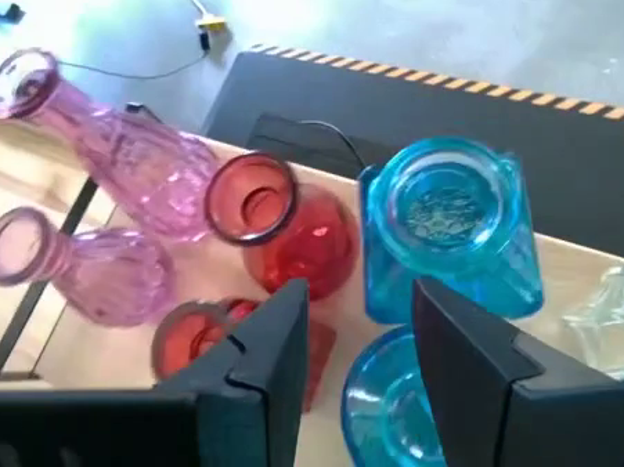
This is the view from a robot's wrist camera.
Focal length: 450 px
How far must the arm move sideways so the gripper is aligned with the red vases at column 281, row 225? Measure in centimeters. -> For the red vases at column 281, row 225: 2.6cm to the left.
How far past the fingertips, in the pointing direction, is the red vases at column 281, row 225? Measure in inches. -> Around 3.0in forward.
